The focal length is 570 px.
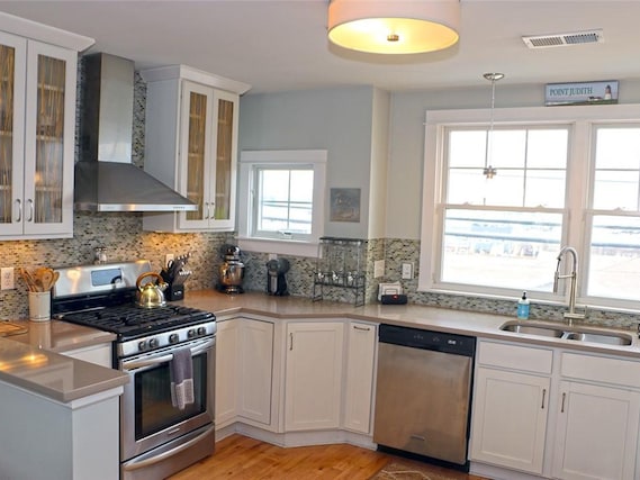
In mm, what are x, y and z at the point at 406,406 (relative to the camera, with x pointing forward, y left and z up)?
(3689, -555, -1068)

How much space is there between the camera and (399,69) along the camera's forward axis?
358 cm

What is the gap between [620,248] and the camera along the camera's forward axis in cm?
379

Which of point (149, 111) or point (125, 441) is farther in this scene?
point (149, 111)

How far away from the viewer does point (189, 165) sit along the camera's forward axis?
394 cm

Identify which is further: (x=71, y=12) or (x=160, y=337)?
(x=160, y=337)

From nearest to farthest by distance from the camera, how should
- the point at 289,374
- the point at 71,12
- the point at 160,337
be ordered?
the point at 71,12, the point at 160,337, the point at 289,374

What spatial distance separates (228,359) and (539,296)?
216 centimetres

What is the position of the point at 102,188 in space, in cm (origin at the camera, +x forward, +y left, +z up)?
(327, 124, 30)

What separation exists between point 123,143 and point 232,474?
215 cm

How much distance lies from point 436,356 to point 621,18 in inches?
81.9

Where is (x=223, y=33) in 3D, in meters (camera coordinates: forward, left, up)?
(2.93, 0.49, 1.06)

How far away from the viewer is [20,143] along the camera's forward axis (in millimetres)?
2936

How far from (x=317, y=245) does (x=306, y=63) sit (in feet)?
4.58

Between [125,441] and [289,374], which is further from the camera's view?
[289,374]

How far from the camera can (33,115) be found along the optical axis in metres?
2.98

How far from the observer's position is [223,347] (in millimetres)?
3795

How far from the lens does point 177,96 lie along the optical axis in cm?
378

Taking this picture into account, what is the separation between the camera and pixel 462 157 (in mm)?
4228

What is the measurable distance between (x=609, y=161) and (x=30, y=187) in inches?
139

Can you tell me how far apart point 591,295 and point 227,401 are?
2541mm

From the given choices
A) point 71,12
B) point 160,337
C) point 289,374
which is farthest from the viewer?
point 289,374

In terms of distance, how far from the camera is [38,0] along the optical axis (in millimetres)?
2542
